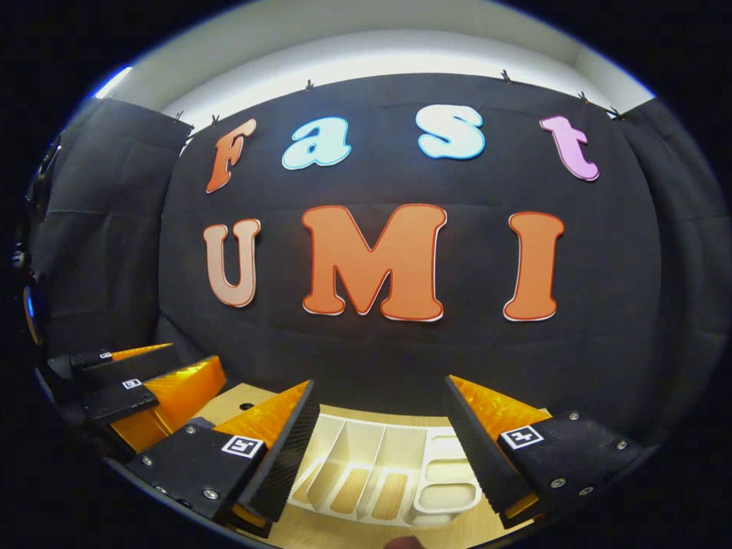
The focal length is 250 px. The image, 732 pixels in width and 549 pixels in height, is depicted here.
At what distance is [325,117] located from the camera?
587mm

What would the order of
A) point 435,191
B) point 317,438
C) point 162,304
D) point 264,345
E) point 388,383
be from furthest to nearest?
point 162,304 → point 264,345 → point 388,383 → point 435,191 → point 317,438

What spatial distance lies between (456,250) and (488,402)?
0.462 metres

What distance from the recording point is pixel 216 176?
71.8cm

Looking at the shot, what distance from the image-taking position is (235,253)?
0.700 meters

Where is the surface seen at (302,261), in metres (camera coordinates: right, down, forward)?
(-0.167, -0.040, 0.625)

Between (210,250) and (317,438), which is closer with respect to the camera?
(317,438)

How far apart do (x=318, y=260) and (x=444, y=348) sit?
402mm

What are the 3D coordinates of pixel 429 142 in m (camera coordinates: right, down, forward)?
(0.158, -0.380, 0.519)

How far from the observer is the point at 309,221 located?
604 mm

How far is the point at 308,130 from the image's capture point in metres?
0.605

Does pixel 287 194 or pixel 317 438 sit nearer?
pixel 317 438

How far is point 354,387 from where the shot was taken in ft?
2.107

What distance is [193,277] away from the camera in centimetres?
76.9

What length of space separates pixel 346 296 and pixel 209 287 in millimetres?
536

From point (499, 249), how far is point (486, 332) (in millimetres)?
224

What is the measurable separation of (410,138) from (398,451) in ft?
2.659

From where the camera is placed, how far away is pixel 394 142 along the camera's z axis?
541 mm

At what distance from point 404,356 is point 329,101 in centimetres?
88.0

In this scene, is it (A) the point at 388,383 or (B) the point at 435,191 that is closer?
(B) the point at 435,191

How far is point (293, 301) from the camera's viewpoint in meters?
0.648

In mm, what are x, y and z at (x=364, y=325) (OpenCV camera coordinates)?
(-5, 143, 596)

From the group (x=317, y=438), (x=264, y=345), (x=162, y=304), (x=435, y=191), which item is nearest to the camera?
(x=317, y=438)
